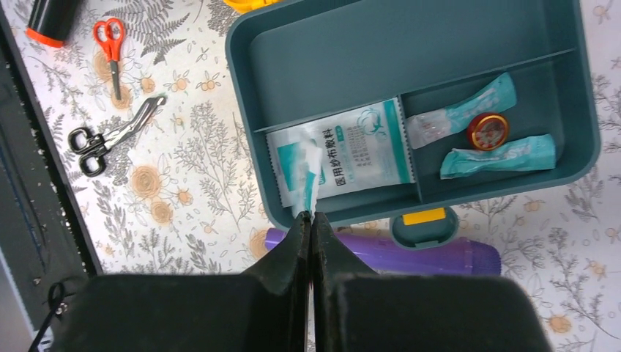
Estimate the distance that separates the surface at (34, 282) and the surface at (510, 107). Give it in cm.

I'd say 59.4 cm.

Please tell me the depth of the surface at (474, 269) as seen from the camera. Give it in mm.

It's about 287 mm away.

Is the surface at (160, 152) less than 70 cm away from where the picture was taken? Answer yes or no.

yes

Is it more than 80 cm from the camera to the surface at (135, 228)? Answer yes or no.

no

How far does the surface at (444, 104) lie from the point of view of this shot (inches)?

It's roughly 8.7 in from the lens.

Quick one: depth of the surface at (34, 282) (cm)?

43.2 cm from the camera.

